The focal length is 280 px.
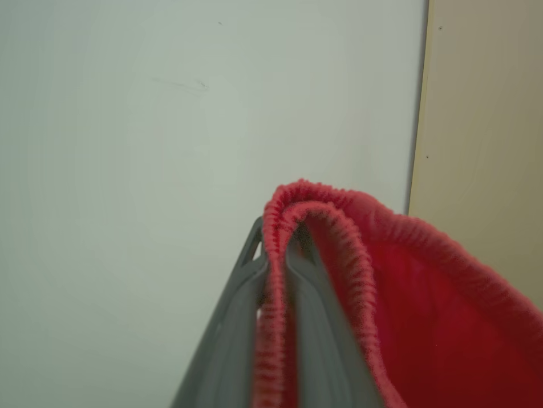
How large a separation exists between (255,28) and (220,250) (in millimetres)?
384

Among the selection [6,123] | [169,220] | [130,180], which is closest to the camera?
[6,123]

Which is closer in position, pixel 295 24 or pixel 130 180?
pixel 130 180

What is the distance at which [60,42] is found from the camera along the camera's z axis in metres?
0.334

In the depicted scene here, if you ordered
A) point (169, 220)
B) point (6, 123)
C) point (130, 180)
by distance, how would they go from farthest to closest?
point (169, 220)
point (130, 180)
point (6, 123)

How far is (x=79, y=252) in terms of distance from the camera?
37.2 centimetres

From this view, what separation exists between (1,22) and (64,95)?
93 mm

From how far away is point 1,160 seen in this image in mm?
308

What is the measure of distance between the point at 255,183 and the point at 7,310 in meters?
0.381

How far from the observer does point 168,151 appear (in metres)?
0.429

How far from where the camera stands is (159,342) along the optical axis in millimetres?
466

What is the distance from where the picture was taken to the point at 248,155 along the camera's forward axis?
0.487m

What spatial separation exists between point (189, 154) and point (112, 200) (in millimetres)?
131

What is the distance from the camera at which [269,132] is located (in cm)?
50.0

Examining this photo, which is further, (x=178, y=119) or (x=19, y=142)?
(x=178, y=119)

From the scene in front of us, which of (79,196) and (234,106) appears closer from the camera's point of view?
(79,196)

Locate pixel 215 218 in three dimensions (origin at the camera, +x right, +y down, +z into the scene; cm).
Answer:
(-9.9, 2.6, 49.3)

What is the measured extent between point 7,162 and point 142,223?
17.7cm

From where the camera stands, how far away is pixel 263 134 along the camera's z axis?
0.496 m

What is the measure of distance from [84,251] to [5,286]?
0.298 ft

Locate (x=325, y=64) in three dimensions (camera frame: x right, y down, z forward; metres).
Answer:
(0.104, -0.265, 0.537)

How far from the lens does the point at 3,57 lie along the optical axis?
0.302 meters

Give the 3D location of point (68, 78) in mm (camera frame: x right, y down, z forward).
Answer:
(-252, -156, 344)
